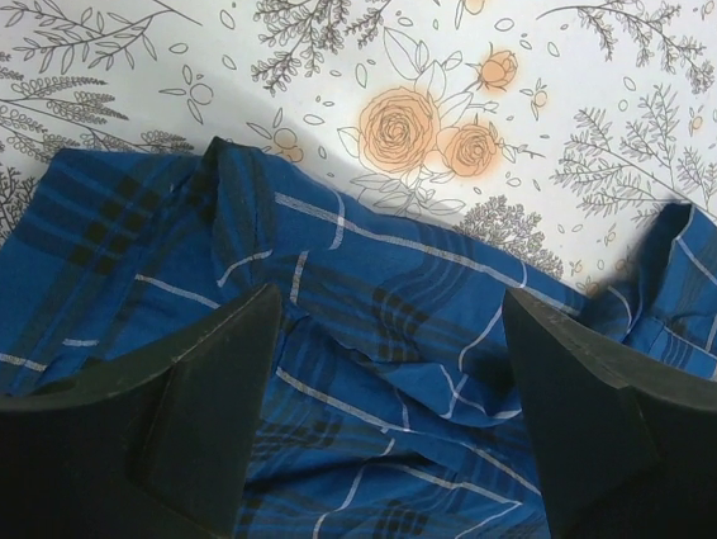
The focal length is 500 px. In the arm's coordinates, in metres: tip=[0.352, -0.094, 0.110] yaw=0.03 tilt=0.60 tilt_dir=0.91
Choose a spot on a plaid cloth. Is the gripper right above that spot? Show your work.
Plaid cloth: pixel (417, 358)
Spot straight below the gripper: (339, 236)
Error right in the image ~ 0.042 m
Error up in the image ~ -0.080 m
Image right, in the arm's axes = (cos(yaw), sin(yaw)) = (cos(0.03), sin(0.03)) = (1.000, 0.030)
Image up, in the arm's axes = (-sin(yaw), cos(yaw)) = (-0.030, 1.000)
Move = error right * image right + error up * image up = 0.042 * (1.000, 0.030) + (-0.080) * (-0.030, 1.000) = (0.044, -0.079) m
Target = tip + move = (0.352, -0.094) + (0.044, -0.079) = (0.396, -0.173) m
Distance to move = sqrt(0.044**2 + (-0.079)**2) = 0.090 m
Lined up (within 0.02 m)? 0.090 >= 0.02, so no
